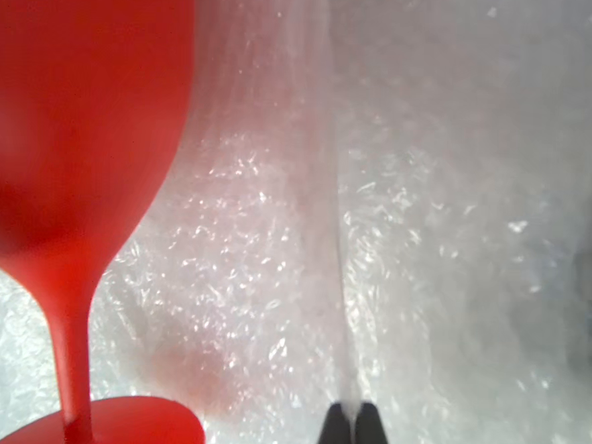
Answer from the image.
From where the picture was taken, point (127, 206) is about 12.7 cm away.
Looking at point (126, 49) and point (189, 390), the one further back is point (189, 390).
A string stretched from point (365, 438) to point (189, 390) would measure 12.3 cm.
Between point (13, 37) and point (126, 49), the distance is 2.2 cm.
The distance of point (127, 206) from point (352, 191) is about 6.4 cm.
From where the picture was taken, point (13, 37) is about 10.1 cm away.
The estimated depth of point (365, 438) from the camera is 8.4 cm.
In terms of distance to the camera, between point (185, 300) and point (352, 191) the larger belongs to point (185, 300).
